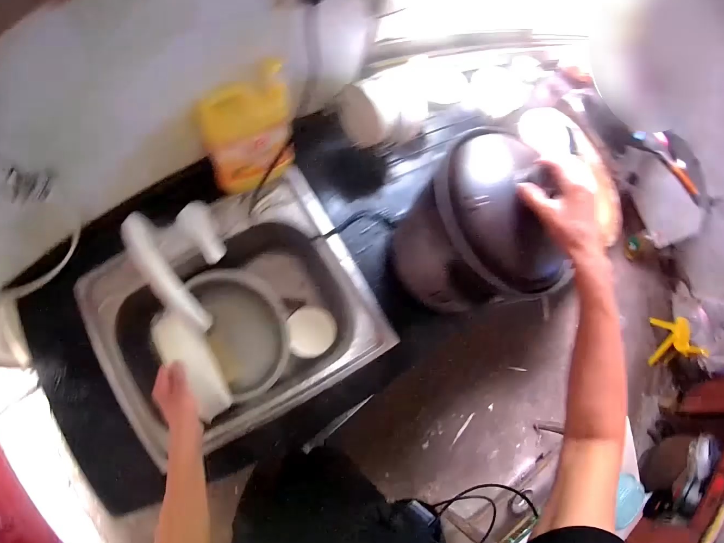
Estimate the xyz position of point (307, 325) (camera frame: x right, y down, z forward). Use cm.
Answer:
(-11.6, 11.6, 70.3)

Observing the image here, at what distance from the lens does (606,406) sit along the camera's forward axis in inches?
10.71

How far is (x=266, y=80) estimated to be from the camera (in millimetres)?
428

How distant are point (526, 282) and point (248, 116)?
0.479 m

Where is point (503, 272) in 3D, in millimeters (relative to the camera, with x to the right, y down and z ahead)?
(182, 2, 401)

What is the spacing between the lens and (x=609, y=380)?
0.275 m

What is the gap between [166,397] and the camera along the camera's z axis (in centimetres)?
39.5

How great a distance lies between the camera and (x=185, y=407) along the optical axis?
39.5 centimetres

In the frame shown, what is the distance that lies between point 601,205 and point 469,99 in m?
0.472

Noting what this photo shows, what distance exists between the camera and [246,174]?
55.5cm

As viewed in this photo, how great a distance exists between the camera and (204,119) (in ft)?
1.444

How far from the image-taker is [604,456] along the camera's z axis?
9.09 inches

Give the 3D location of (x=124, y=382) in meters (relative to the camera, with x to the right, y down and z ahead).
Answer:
(-0.429, 0.208, 0.470)

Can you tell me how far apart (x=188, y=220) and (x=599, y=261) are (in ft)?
1.882

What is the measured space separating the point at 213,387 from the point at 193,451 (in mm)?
142

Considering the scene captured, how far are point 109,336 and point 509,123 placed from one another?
1020 millimetres

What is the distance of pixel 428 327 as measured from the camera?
1.321 metres
